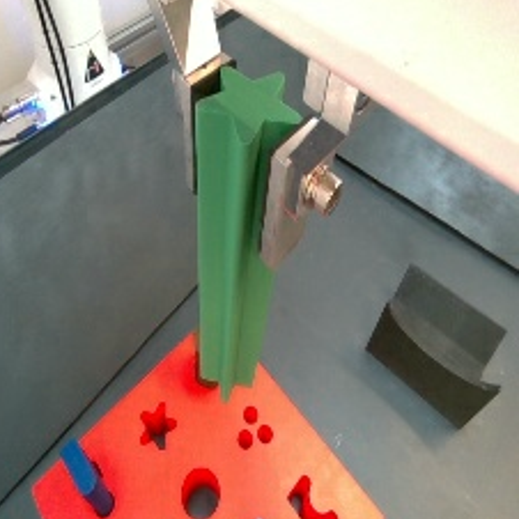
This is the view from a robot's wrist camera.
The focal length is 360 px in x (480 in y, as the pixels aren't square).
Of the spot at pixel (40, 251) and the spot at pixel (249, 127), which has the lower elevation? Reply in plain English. The spot at pixel (40, 251) is lower.
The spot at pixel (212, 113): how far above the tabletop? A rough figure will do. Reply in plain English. It's 13 inches up.
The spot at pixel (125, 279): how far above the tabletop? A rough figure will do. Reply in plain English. It's 2 inches up.
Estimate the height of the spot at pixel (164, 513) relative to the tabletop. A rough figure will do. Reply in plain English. Its height is 2 inches.
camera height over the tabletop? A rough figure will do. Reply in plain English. It's 16 inches up.
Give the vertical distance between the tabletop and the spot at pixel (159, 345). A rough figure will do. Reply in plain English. It's 0 inches up.
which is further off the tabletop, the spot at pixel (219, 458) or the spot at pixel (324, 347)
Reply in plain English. It's the spot at pixel (219, 458).
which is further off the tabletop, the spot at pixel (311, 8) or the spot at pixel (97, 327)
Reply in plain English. The spot at pixel (311, 8) is higher.
